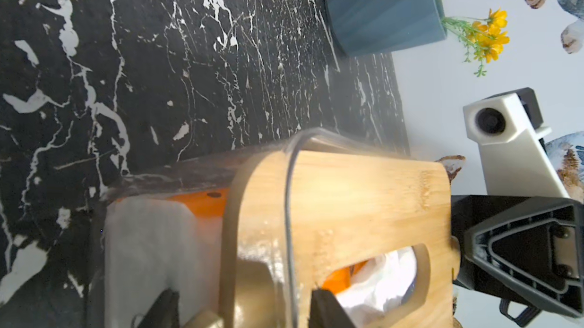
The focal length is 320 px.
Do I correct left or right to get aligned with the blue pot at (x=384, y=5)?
Right

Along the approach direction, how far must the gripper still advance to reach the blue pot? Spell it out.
Thirty-three centimetres

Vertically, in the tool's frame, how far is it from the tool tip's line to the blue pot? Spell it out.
Four centimetres up

